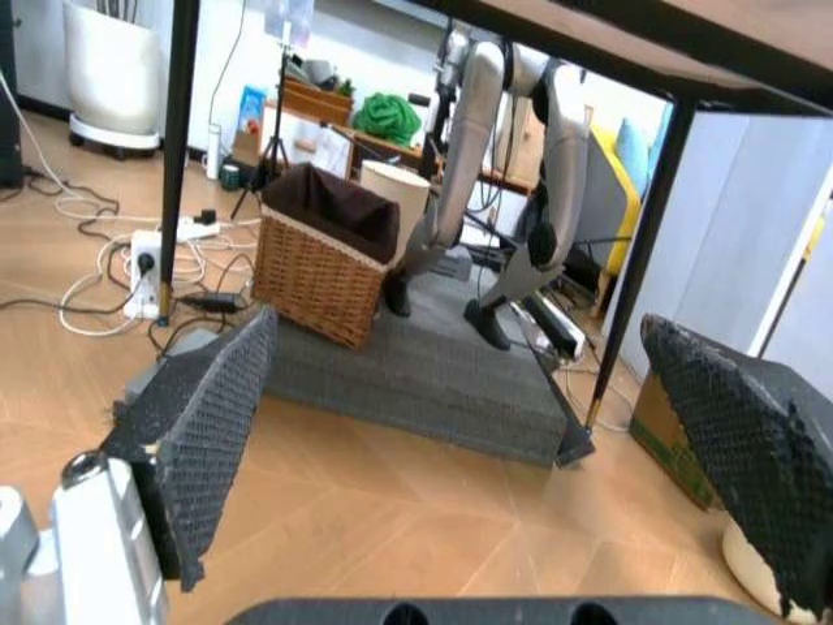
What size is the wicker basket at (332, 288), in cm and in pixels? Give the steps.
Actual size ≈ 29.5 cm
Opposite edges: (258, 252), (375, 310)
Apparent size = sqrt((375 - 258)^2 + (310 - 252)^2) = 131 px
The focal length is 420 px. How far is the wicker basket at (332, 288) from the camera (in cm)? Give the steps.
Depth = focal length * actual size / apparent size = 420 * 29.5 / 131 = 94.6 cm
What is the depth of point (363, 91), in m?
2.516
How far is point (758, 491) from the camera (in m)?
0.085
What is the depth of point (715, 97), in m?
0.918
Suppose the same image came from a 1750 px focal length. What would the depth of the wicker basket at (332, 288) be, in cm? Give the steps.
Depth = focal length * actual size / apparent size = 1750 * 29.5 / 131 = 394.1 cm
